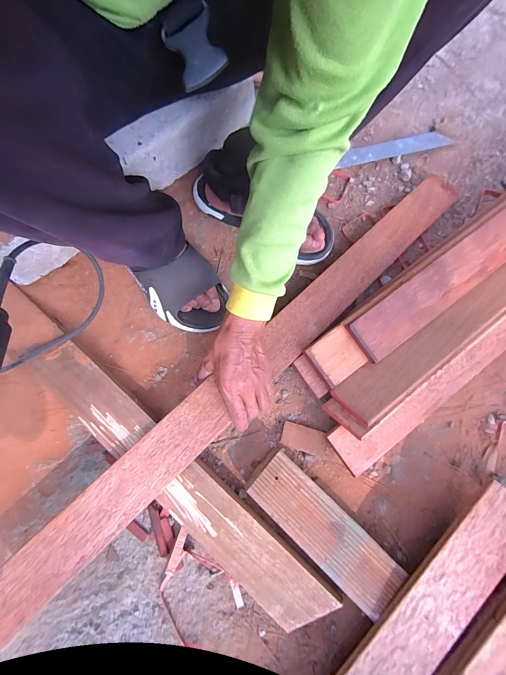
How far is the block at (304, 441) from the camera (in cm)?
42.5
